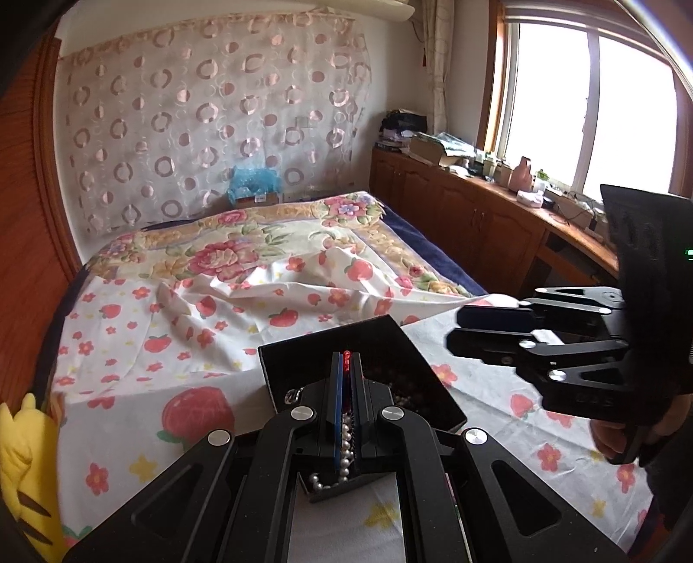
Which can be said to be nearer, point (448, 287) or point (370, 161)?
point (448, 287)

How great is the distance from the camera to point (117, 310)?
1.926 feet

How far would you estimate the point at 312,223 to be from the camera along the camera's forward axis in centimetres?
115.7

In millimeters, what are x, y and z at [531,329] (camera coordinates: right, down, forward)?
(119, 23, 140)

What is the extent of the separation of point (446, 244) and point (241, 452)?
1.706 meters

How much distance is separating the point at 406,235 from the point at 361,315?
2.102ft

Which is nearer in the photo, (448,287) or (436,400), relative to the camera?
(436,400)

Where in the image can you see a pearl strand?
[344,455]

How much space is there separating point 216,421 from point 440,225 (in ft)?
5.458

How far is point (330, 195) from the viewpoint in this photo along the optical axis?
6.615 ft

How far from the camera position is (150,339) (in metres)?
0.554

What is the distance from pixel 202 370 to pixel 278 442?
20.77 inches

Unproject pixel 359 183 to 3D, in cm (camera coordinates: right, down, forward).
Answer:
(11.2, -93.5, 211.1)

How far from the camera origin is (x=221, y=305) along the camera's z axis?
690 millimetres

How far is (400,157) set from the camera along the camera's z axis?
1737 mm

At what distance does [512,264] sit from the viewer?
1.194 meters

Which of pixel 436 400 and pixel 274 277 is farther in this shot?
pixel 274 277

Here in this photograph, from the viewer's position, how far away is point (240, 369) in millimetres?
503
